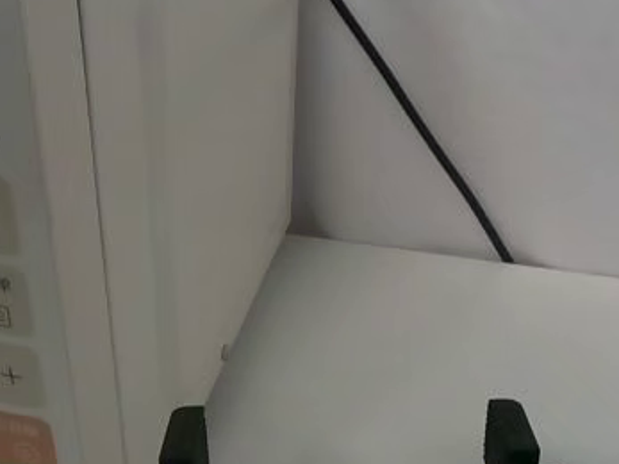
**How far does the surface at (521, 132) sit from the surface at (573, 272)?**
11.0 cm

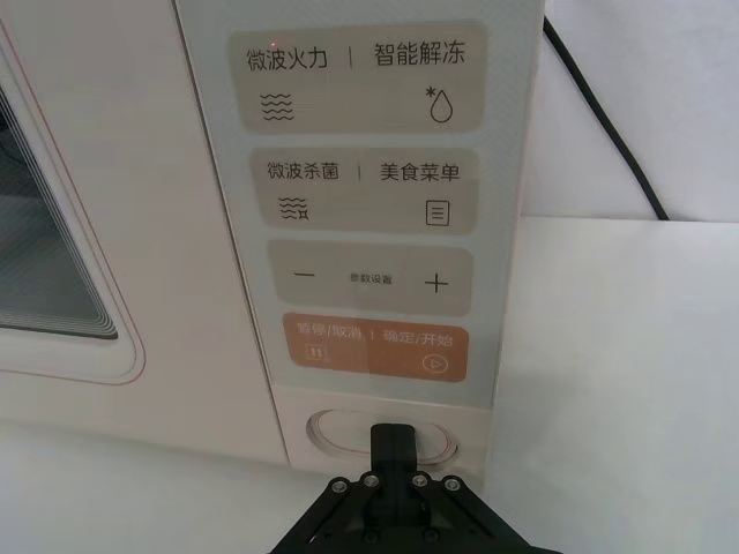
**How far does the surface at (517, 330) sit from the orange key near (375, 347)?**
16.6 cm

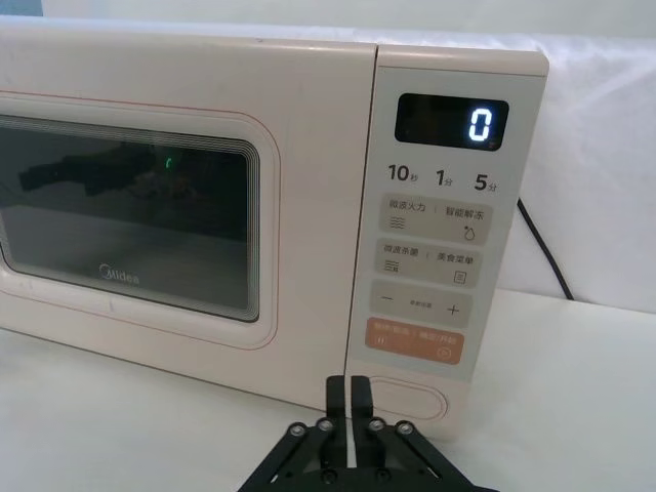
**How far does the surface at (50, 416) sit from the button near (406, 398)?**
25.0 cm

